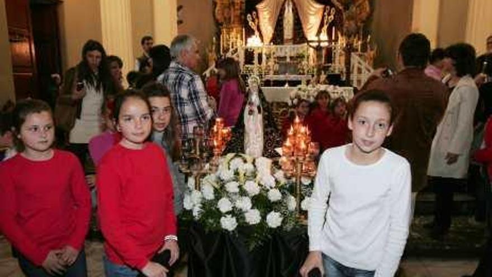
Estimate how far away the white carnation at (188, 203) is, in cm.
252.3
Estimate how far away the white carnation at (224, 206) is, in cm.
238.7
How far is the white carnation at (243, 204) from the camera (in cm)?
239.5
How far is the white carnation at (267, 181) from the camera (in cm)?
246.9
